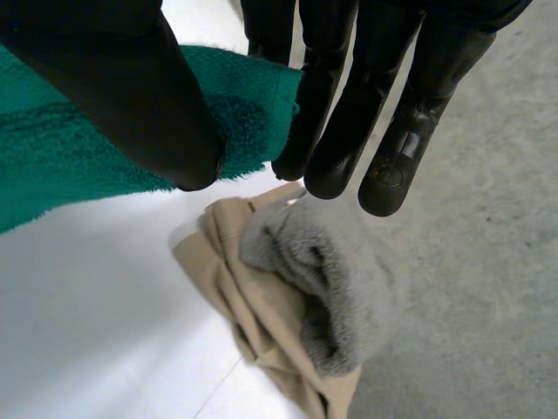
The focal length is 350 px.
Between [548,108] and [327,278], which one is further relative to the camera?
[548,108]

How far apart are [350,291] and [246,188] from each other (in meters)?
0.23

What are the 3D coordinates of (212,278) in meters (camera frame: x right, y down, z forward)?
(-0.058, 0.066, 0.312)

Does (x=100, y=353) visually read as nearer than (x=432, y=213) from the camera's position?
Yes

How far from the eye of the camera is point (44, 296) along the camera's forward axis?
0.22 metres

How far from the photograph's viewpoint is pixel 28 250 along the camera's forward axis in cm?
22.8

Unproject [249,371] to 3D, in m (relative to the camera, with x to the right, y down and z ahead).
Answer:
(-0.025, 0.155, 0.322)

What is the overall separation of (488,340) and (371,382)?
0.30 meters

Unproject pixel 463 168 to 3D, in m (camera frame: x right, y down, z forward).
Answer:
(0.328, -0.066, 0.598)

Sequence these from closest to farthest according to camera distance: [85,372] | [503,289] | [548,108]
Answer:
1. [85,372]
2. [548,108]
3. [503,289]

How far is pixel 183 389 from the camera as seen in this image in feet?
0.88

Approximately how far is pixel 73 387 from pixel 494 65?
0.66m

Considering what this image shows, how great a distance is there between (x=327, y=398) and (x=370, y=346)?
0.211 ft

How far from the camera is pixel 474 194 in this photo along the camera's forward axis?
60.3 centimetres

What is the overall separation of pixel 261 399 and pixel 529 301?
22.02 inches

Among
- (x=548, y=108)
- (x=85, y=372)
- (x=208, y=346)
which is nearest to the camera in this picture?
(x=85, y=372)

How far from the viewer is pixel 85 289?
245mm

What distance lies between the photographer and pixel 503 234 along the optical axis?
602 mm

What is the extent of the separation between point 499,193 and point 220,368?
0.54 metres

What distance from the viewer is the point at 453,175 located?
60.8cm

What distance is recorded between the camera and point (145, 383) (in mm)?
248

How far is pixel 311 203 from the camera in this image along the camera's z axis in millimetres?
278

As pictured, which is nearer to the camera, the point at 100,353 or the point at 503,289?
the point at 100,353
